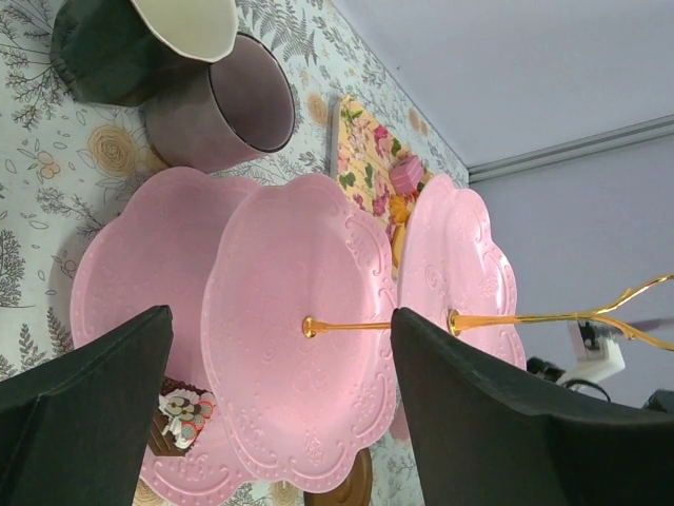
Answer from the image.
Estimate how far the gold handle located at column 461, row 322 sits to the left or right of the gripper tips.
Should be 9.2 cm right.
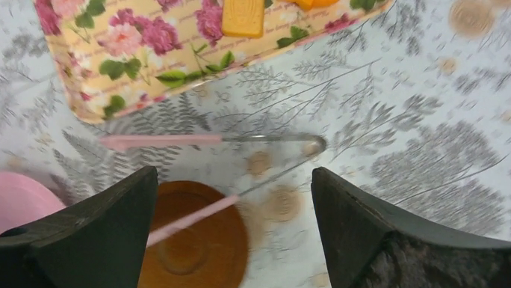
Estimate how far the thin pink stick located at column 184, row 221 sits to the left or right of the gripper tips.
Should be 4.0 cm left.
